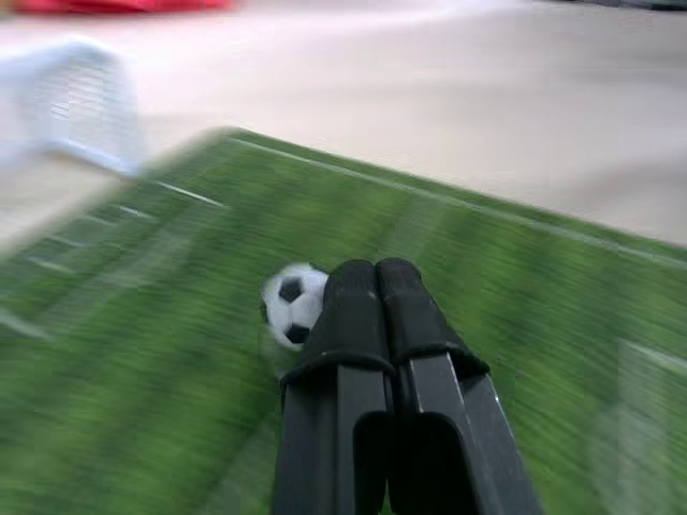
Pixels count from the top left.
| true distance the point at (215, 368) to the soccer ball located at (292, 303) | 0.032 m |
| spatial distance the point at (224, 274) to the point at (582, 407) | 0.116 m |
| the soccer ball located at (292, 303) camera distance | 0.106 m |
| distance camera to the point at (582, 407) | 0.107 m |
| distant one of the point at (271, 215), the point at (215, 368) | the point at (271, 215) |
| the point at (542, 388) observed depth | 0.111 m |
